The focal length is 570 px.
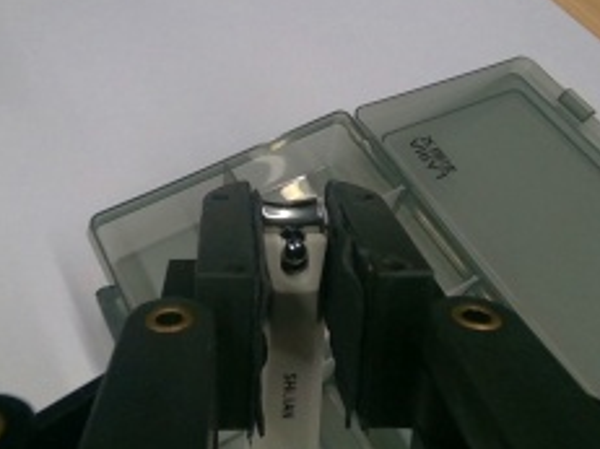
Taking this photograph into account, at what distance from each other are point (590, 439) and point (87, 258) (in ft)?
0.800

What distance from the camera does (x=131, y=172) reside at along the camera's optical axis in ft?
0.940

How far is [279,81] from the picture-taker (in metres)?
0.328

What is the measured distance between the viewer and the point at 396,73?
1.118 feet

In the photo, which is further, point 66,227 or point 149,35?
point 149,35

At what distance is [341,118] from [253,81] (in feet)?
0.261

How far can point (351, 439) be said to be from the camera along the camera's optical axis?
0.777 ft

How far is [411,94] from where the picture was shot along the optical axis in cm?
30.1

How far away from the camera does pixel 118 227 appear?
0.768 ft

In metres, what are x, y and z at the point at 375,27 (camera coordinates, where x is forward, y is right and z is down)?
(0.358, 0.047, -0.125)

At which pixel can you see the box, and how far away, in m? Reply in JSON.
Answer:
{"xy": [570, 219], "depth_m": 0.298}

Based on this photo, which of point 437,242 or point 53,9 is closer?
point 437,242

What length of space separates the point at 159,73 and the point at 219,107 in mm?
43

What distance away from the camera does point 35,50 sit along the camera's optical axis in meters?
0.317

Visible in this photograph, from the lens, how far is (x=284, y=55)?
1.108ft

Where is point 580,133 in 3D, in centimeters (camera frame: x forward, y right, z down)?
(32.4, 15.2, -5.0)

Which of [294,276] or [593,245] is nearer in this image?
[294,276]

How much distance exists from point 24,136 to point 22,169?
0.022 meters
